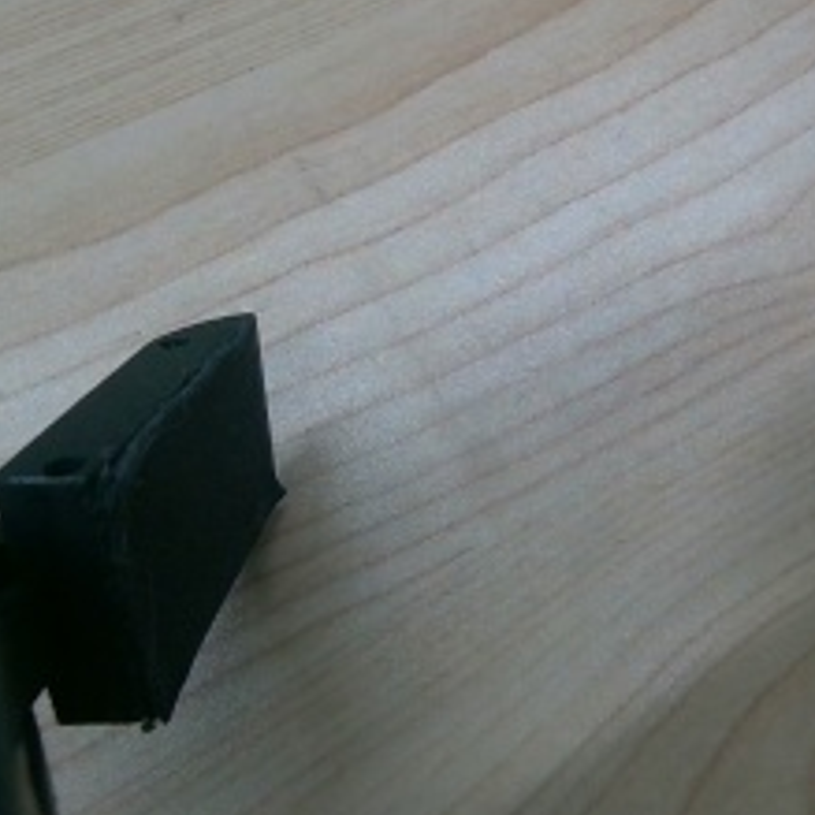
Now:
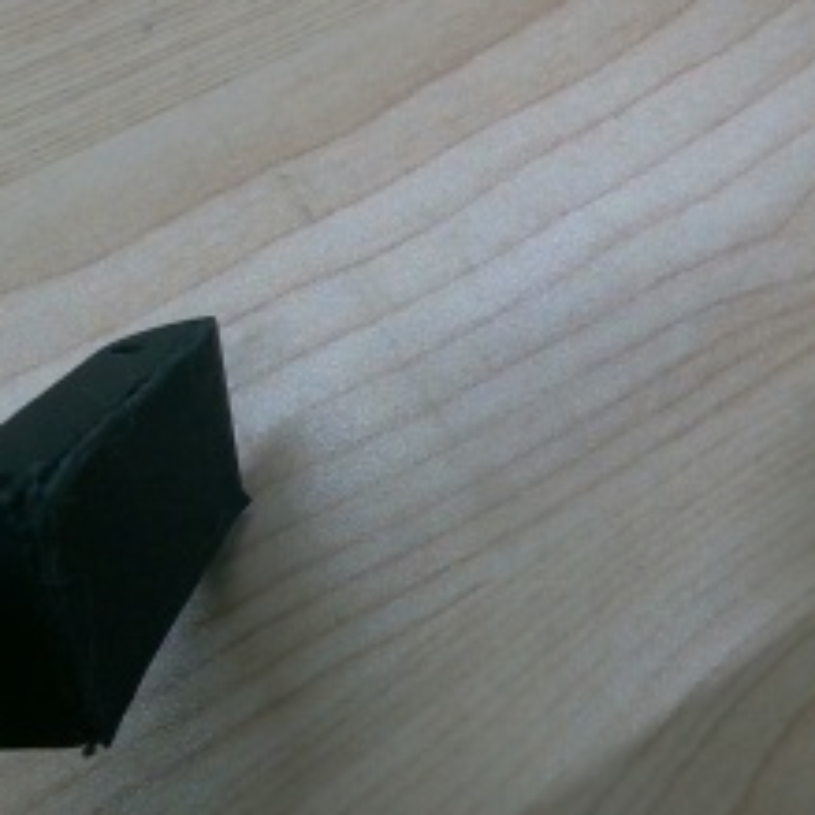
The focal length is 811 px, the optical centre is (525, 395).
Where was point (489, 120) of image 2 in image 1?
[499, 112]
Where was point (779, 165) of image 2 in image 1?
[779, 162]
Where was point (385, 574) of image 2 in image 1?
[376, 536]
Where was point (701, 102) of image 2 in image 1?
[706, 100]
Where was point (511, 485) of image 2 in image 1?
[501, 457]
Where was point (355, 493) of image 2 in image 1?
[351, 458]
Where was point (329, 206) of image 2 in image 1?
[341, 188]
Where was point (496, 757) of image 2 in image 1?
[473, 713]
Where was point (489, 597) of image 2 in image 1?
[474, 562]
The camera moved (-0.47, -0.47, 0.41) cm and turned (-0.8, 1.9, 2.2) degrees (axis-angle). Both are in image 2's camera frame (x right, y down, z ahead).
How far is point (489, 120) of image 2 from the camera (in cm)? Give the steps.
In image 1: (499, 112)
Lens distortion: small
Corrected for the turn = (499, 112) rotated by (0.8, -1.9, -2.2) degrees = (461, 100)
Disparity in x = 461 − 489 = -28 px
Pixels from centre = 461 − 525 = -64 px
Depth = (focal length × move right − pixels from centre × move ahead) / disparity = (811 × (-0.47) − (-64) × 0.41) / (-28) = (-381.17 − (-26.24)) / (-28) = -354.93 / (-28) = 12.7 cm
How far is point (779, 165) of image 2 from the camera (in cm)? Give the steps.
In image 1: (779, 162)
Lens distortion: small
Corrected for the turn = (779, 162) rotated by (0.8, -1.9, -2.2) degrees = (742, 143)
Disparity in x = 742 − 779 = -37 px
Pixels from centre = 742 − 525 = 217 px
Depth = (focal length × move right − pixels from centre × move ahead) / disparity = (811 × (-0.47) − 217 × 0.41) / (-37) = (-381.17 − 88.97) / (-37) = -470.14 / (-37) = 12.7 cm
